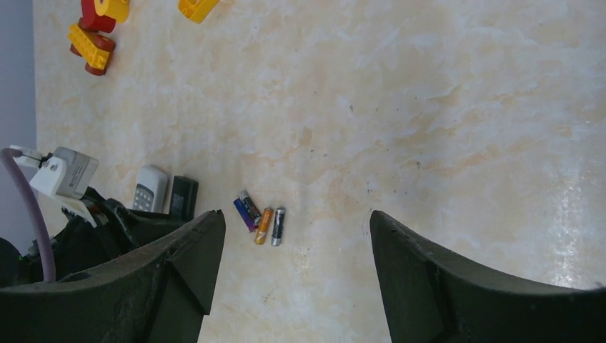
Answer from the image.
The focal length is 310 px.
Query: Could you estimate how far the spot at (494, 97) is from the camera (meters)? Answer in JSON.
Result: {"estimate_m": 0.244}
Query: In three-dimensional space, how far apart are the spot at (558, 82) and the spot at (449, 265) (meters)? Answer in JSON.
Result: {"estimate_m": 0.224}
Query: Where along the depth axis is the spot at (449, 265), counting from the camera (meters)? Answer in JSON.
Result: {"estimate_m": 0.082}
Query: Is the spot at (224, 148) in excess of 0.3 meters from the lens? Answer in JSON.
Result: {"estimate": true}
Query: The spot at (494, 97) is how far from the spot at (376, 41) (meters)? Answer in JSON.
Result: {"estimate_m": 0.115}
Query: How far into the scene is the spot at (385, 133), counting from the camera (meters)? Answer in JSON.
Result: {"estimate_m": 0.288}
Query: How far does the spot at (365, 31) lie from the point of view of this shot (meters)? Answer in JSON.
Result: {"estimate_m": 0.295}
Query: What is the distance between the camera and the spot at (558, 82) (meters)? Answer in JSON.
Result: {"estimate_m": 0.224}
